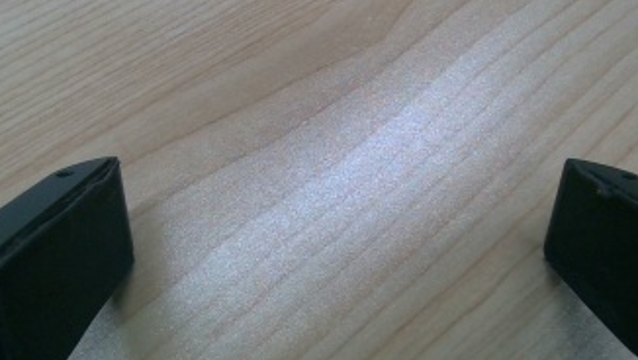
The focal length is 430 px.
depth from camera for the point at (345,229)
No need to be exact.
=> 10 cm
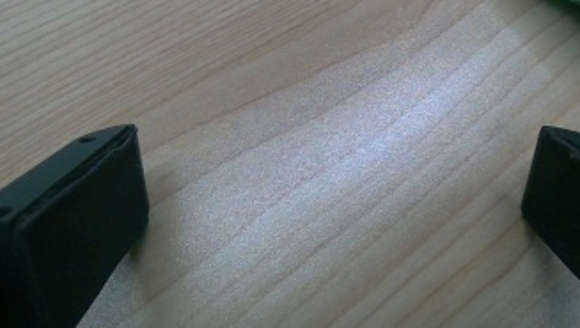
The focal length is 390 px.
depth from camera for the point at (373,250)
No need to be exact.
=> 9 cm
